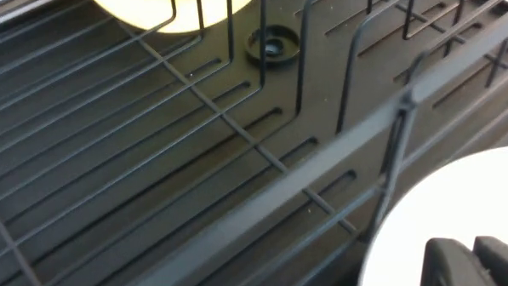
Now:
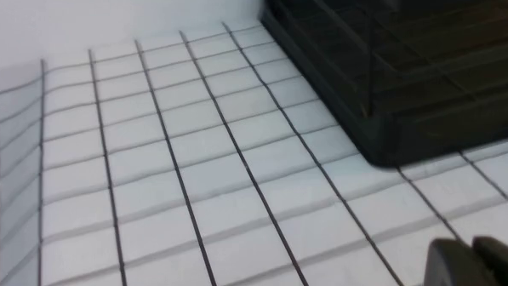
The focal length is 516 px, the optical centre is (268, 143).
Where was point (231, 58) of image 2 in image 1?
out of view
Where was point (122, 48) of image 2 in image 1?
out of view
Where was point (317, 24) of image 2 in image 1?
out of view
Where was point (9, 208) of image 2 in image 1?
out of view
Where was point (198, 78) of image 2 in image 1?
out of view
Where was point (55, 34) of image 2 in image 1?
out of view
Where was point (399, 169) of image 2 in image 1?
out of view
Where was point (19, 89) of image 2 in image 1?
out of view
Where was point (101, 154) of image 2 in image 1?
out of view
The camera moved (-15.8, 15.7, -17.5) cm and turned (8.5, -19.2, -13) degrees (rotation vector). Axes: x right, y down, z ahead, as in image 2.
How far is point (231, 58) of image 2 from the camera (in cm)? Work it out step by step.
Match in image 1: out of view, so can't triangulate
Depth ≈ 55.4 cm
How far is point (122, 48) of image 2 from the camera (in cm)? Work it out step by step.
Match in image 1: out of view, so can't triangulate
Depth ≈ 58.0 cm
